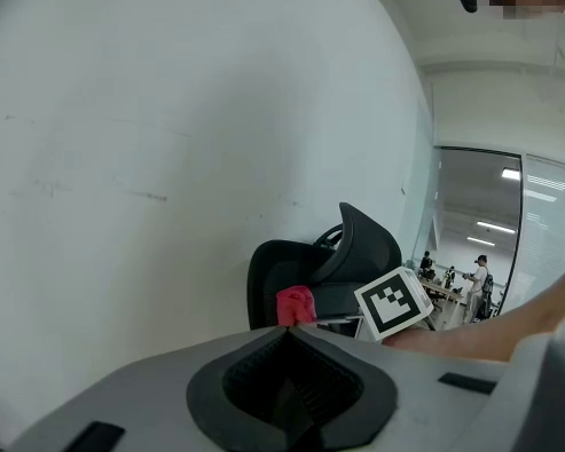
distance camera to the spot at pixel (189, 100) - 22.8 cm.
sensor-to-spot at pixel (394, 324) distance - 15.0 cm.
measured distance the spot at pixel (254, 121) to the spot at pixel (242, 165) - 9.0 cm.
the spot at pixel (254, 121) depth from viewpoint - 30.3 cm.
